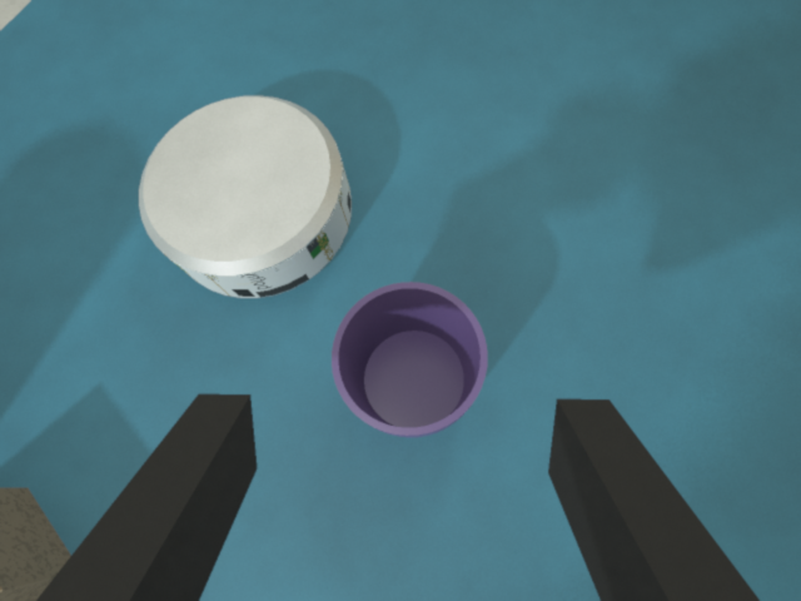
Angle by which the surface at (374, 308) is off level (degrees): 88
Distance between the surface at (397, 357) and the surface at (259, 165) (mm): 96
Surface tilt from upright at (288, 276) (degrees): 0
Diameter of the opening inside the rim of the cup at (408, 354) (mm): 46
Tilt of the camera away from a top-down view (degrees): 19
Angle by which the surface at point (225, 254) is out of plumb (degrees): 89
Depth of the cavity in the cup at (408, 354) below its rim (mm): 42
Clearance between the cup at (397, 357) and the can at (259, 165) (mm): 38
